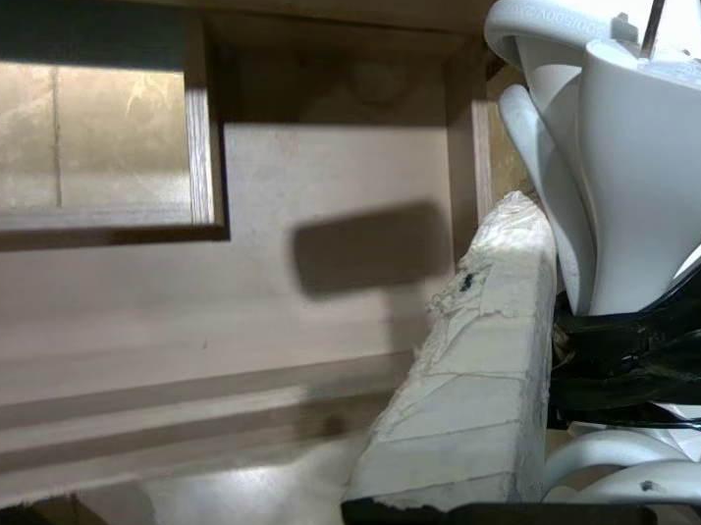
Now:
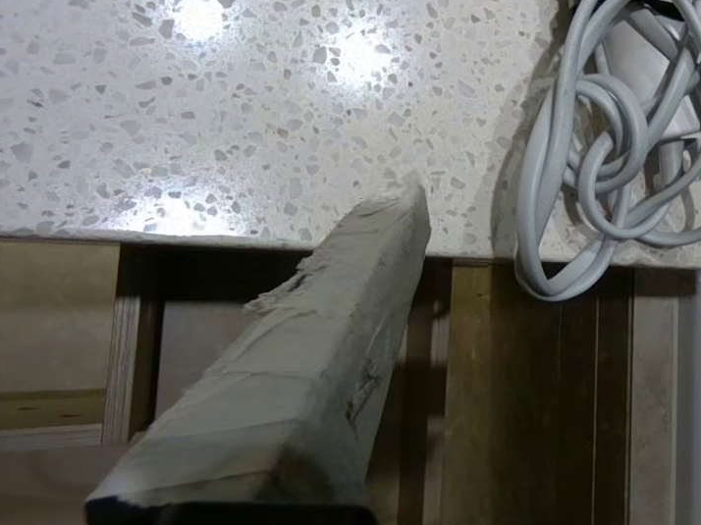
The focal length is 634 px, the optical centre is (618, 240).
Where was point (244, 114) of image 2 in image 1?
out of view
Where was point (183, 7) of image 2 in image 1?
out of view
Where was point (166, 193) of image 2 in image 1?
out of view
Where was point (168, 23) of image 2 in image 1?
out of view
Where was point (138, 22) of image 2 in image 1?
out of view
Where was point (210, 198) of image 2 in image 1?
out of view
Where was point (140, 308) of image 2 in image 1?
[208, 102]
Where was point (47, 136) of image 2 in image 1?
out of view
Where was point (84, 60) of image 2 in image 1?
out of view
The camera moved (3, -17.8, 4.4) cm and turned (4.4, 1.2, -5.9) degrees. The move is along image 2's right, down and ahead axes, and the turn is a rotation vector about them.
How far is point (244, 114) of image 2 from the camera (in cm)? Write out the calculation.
Match in image 1: out of view, so can't triangulate
Depth by eye ≈ 17.6 cm
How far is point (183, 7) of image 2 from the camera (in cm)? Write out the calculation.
Match in image 1: out of view, so can't triangulate
Depth by eye ≈ 17.0 cm
